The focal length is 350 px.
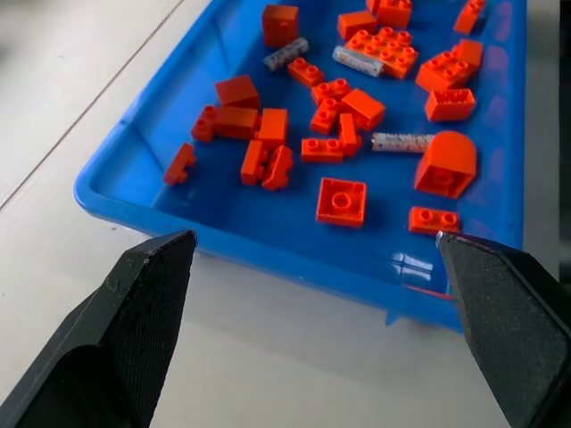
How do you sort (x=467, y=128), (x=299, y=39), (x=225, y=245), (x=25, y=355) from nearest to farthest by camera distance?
(x=225, y=245) < (x=25, y=355) < (x=467, y=128) < (x=299, y=39)

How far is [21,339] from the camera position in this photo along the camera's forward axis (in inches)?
8.08

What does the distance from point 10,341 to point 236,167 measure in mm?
176

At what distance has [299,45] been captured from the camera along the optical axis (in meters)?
0.304

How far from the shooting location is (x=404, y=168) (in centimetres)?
25.4

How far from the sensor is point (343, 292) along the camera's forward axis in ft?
0.532

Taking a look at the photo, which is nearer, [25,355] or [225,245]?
[225,245]

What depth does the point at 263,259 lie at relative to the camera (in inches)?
6.62

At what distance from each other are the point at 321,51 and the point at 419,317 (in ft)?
0.840

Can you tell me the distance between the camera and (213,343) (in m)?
0.205

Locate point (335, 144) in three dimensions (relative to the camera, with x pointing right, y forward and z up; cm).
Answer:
(3.6, 25.4, 5.3)

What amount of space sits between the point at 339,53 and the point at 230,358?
0.255m

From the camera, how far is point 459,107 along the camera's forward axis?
0.260m

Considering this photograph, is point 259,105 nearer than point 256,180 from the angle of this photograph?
No

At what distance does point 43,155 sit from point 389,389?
0.966 ft

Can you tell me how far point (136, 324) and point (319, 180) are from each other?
7.82 inches

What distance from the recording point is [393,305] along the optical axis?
0.158 metres

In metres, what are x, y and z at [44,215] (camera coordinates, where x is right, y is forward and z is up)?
(-0.170, 0.244, 0.002)

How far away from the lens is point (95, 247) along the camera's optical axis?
9.12 inches

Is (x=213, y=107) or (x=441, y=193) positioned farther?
(x=213, y=107)

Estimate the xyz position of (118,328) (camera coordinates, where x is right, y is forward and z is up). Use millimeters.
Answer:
(-28, 59, -19)

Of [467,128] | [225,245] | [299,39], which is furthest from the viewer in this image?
[299,39]

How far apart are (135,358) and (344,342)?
0.520 ft
